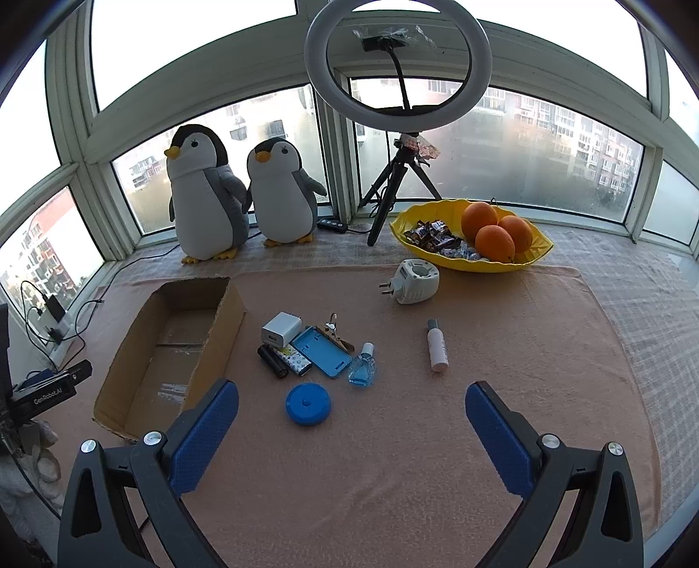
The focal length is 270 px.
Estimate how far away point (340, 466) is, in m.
0.234
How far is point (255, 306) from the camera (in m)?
0.408
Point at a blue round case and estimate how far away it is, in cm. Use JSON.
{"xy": [308, 403], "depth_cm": 27.3}
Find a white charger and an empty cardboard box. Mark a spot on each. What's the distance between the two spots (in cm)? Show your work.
White charger: pixel (282, 328), depth ≈ 32.9 cm
Empty cardboard box: pixel (167, 350), depth ≈ 35.1 cm
Offset in the image plane ≈ 20.8 cm
Depth offset = 35.1 − 32.9 = 2.2 cm
Distance = √(offset in the image plane² + depth offset²) = √(20.8² + 2.2²) = 20.9 cm
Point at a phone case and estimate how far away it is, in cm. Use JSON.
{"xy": [322, 356], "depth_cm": 32.7}
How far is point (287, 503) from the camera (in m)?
0.206
